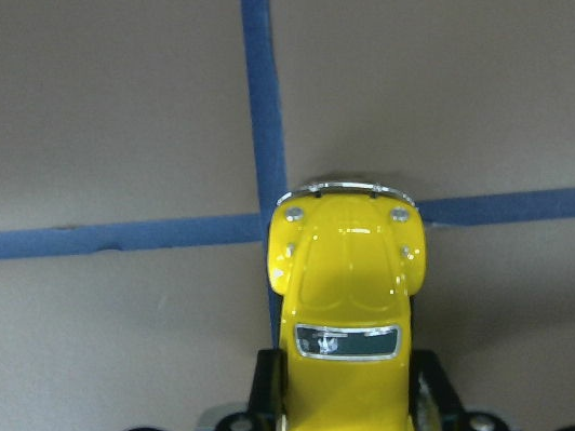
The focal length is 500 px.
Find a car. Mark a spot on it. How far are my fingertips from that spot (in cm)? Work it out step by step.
Where the fingertips would meet: at (345, 379), depth ≈ 16.0 cm
Car: at (345, 241), depth ≈ 14.3 cm
Forward = object depth − fingertip depth = 14.3 − 16.0 = -1.7 cm
Right of the fingertips ≈ -0.1 cm
Down from the fingertips ≈ -4.6 cm
Straight-line distance = √(forward² + right² + down²) = √((-1.7)² + (-0.1)² + (-4.6)²) = 4.9 cm
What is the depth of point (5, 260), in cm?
18.1
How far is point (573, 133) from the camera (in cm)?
16.3
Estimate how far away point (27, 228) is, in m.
0.179
